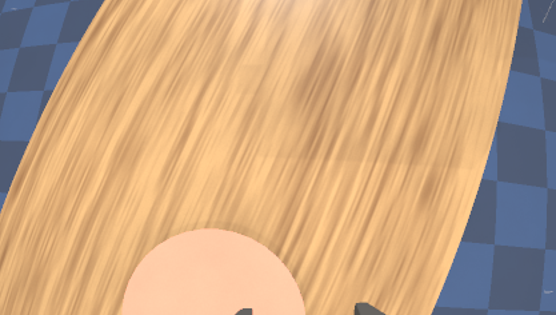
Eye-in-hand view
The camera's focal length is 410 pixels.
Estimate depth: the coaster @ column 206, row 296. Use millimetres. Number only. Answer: 176
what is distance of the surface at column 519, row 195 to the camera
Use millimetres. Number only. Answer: 182
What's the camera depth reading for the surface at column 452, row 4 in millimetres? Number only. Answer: 209
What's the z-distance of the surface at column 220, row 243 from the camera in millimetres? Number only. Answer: 182
